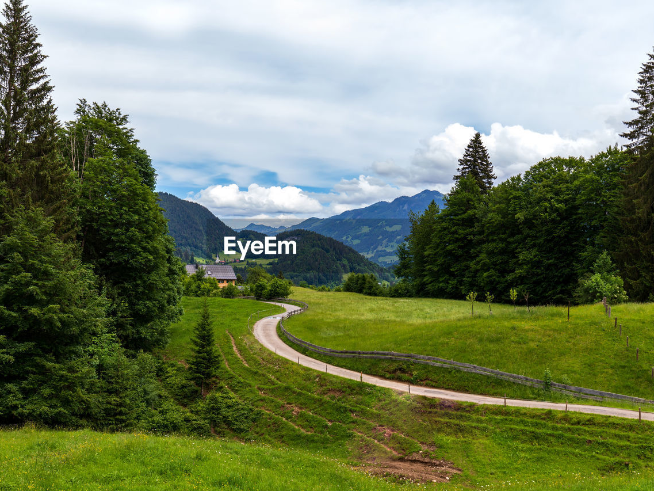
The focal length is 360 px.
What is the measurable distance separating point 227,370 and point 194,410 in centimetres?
843

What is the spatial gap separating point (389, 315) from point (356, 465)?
28.4 m

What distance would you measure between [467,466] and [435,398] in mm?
5932

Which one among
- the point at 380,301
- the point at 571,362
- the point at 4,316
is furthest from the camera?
the point at 380,301

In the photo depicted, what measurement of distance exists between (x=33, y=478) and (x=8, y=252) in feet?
43.2

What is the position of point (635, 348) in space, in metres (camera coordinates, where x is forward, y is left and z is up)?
(26.11, -21.67, -7.24)

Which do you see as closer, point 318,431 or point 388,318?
point 318,431

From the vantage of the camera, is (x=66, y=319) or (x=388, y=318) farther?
(x=388, y=318)

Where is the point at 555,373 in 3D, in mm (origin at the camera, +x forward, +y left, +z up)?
(25421, -15690, -8833)

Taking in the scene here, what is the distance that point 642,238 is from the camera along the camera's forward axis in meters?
38.9

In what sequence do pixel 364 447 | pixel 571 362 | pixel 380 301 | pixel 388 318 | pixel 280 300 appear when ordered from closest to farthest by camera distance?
pixel 364 447, pixel 571 362, pixel 388 318, pixel 380 301, pixel 280 300

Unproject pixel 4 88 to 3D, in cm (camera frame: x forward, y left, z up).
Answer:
(2224, 2024, 982)

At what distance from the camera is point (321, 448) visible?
2235 cm

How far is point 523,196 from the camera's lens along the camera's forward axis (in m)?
55.6

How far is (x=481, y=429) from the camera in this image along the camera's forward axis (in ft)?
68.0

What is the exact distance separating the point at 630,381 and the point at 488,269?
37490mm

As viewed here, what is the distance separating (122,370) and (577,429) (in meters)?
25.9

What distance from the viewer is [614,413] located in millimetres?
20406

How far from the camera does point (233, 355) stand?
38.9 meters

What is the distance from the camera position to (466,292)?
62.5m

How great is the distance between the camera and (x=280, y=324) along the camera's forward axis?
4931 centimetres

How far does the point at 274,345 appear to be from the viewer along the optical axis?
1577 inches
